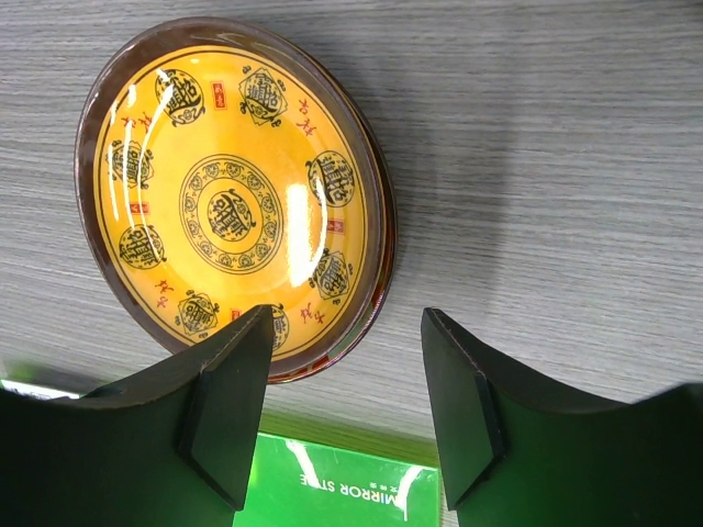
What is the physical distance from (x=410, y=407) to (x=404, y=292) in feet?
0.193

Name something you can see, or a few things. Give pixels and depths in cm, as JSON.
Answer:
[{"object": "table", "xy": [549, 164], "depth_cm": 15.5}, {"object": "yellow plate", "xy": [225, 209], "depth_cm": 19.1}]

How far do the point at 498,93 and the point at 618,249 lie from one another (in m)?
0.072

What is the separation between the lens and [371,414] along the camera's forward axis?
0.213 m

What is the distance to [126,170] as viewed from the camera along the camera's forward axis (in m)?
0.199

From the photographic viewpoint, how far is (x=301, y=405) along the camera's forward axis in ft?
0.744

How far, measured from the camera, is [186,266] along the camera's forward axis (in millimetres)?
208

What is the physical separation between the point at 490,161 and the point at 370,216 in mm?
49

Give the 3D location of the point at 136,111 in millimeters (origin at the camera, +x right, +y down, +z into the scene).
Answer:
(-94, -66, 186)

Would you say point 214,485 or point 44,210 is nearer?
point 214,485

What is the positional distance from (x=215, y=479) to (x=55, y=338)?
0.252 meters

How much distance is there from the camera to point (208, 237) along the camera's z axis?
199 mm

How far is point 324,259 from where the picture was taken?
17.9cm

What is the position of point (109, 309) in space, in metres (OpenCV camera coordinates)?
(-0.145, 0.027, 0.253)

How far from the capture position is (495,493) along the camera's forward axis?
0.244ft

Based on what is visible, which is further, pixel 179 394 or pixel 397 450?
pixel 397 450

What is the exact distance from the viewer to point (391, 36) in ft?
0.524

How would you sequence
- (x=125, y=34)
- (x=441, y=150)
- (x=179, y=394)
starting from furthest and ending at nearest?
(x=125, y=34), (x=441, y=150), (x=179, y=394)
